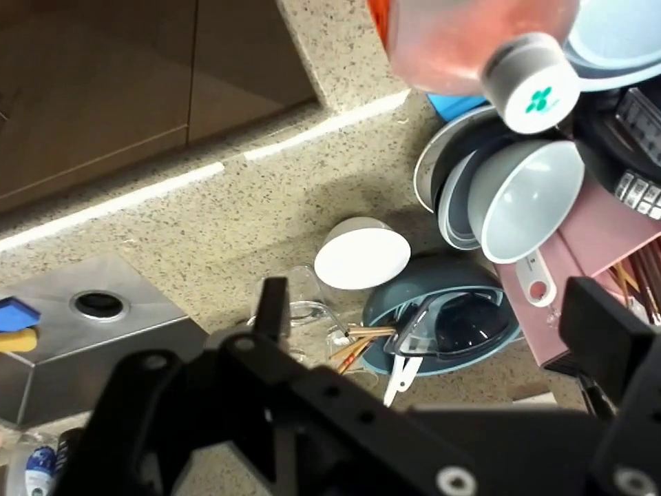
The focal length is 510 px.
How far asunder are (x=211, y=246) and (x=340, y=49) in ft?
1.07

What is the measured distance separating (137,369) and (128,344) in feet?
3.60

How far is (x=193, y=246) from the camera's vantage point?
27.16 inches

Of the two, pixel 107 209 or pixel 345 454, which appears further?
pixel 107 209

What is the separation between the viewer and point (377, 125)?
1.891 ft

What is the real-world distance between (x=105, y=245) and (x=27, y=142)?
262 mm

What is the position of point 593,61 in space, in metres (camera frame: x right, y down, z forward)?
(0.220, -0.156, 0.421)

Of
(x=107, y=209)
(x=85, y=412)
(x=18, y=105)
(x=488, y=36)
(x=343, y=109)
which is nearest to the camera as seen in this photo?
(x=488, y=36)

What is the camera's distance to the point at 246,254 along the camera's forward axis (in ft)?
2.35

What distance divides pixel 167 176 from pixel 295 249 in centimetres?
20.9

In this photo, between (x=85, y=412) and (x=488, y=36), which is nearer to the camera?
(x=488, y=36)

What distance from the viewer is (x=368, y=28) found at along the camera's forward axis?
488 mm

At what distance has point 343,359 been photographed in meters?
0.76

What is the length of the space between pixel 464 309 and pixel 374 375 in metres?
0.26

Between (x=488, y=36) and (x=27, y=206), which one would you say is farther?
(x=27, y=206)

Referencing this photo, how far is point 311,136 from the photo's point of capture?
0.58 m

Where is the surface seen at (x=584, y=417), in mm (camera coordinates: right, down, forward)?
(48, 32, 95)

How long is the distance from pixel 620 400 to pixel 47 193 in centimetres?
71.7

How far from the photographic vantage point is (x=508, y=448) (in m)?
0.09

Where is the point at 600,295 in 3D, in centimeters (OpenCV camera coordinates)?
(7.6, 1.3, 14.2)

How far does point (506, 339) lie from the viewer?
0.75m

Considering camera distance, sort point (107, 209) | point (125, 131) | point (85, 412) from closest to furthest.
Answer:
point (107, 209) < point (125, 131) < point (85, 412)

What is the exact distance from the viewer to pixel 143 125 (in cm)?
70.8
